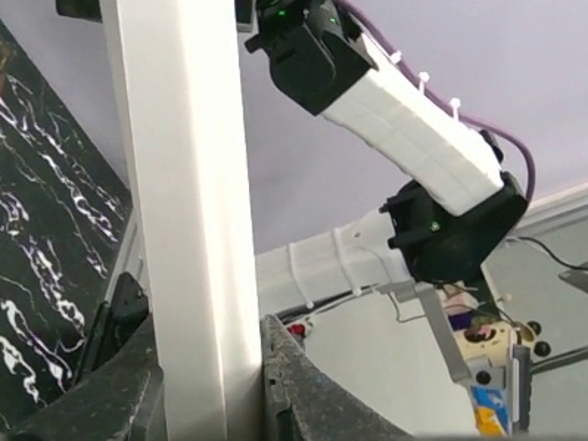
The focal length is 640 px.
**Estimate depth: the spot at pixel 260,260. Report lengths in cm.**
66.2 cm

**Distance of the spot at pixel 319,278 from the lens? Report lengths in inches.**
24.7 in

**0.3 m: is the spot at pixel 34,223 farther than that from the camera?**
Yes

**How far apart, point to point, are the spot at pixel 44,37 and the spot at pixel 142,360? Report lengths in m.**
0.768 m

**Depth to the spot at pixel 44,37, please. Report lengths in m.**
0.778 m

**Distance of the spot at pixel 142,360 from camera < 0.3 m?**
Yes

